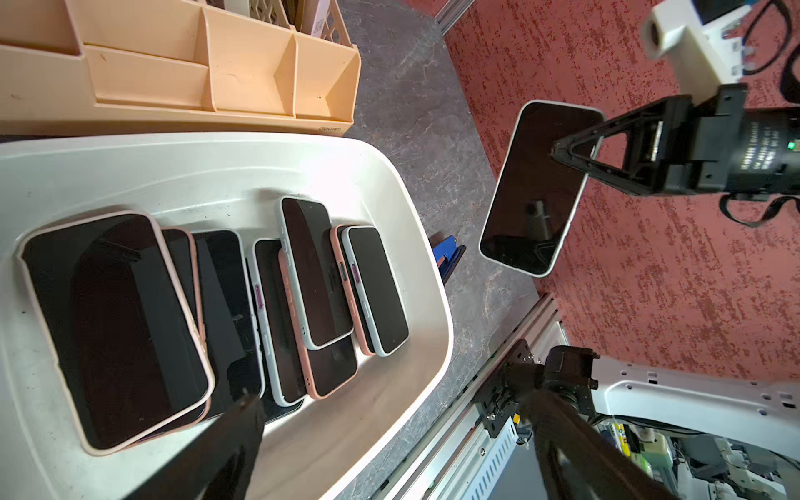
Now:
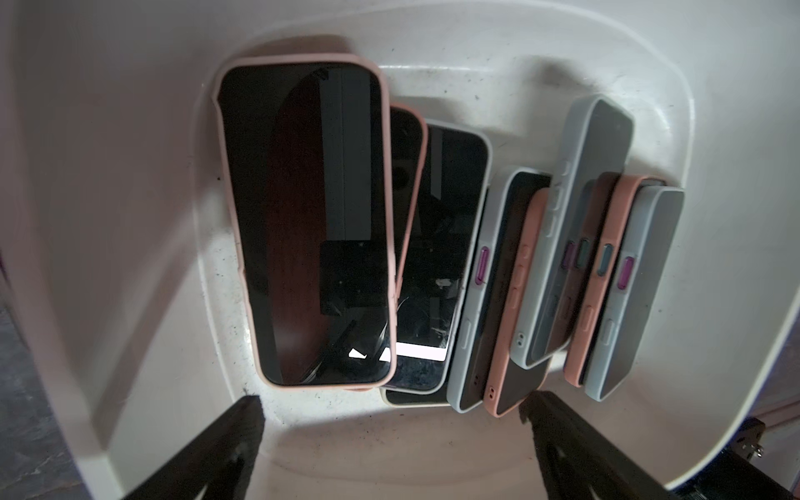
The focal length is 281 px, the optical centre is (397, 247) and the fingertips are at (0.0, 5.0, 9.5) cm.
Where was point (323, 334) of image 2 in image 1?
[144, 381]
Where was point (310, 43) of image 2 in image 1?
[96, 212]
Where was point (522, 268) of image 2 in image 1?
[288, 290]
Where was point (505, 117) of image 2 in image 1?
[251, 220]
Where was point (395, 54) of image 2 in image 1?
[162, 206]
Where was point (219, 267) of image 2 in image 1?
[29, 381]
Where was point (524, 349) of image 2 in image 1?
[308, 334]
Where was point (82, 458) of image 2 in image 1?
out of view
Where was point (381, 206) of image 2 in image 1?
[169, 280]
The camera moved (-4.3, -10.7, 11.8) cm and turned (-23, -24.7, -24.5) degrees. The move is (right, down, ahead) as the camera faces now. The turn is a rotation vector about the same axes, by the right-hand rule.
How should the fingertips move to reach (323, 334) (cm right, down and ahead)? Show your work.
Match in image 1: (144, 381)
Lens distortion: small
Without the rotation = (144, 381) rotated by (23, 24.7, 24.5) degrees = (310, 182)
Parallax in y = 182 - 334 = -152 px
Pixels from centre = 182 - 247 = -65 px
Depth = (focal length * move down - pixels from centre * move ahead) / parallax = (281 * (-10.7) - (-65) * 11.8) / (-152) = (-3006.7 - (-767)) / (-152) = -2239.7 / (-152) = 14.7 cm
Right of the camera ~ -3.8 cm
Down from the camera ~ 4.2 cm
Offset = (right, down, depth) - fingertips = (-3.8, 4.2, 14.7) - (0.0, 5.0, 9.5) = (-3.8, -0.8, 5.2) cm
Between the fingers? no
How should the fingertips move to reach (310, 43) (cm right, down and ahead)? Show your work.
Match in image 1: (96, 212)
Lens distortion: small, but non-square pixels can throw off triangulation
Estimated depth ~ 12.8 cm
Right of the camera ~ -4.0 cm
Down from the camera ~ -8.7 cm
Offset = (right, down, depth) - fingertips = (-4.0, -8.7, 12.8) - (0.0, 5.0, 9.5) = (-4.0, -13.7, 3.3) cm
Between the fingers? no
